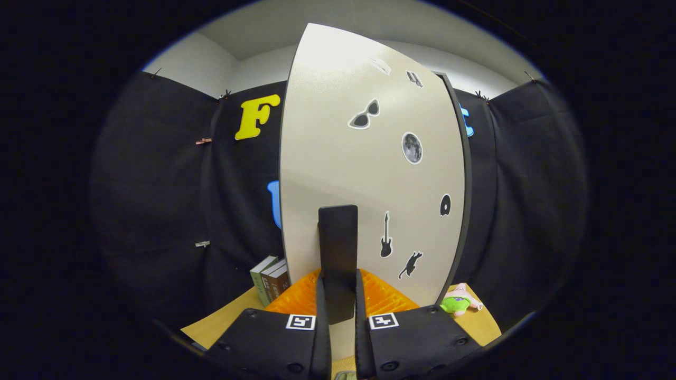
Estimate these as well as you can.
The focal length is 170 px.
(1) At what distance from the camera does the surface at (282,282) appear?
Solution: About 48.9 centimeters.
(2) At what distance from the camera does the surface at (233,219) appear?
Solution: About 84.6 centimeters.
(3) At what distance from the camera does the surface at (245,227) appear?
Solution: About 84.5 centimeters.
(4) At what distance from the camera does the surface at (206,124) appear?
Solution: About 79.6 centimeters.
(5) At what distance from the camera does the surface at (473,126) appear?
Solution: About 77.5 centimeters.
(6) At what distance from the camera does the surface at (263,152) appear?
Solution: About 83.6 centimeters.
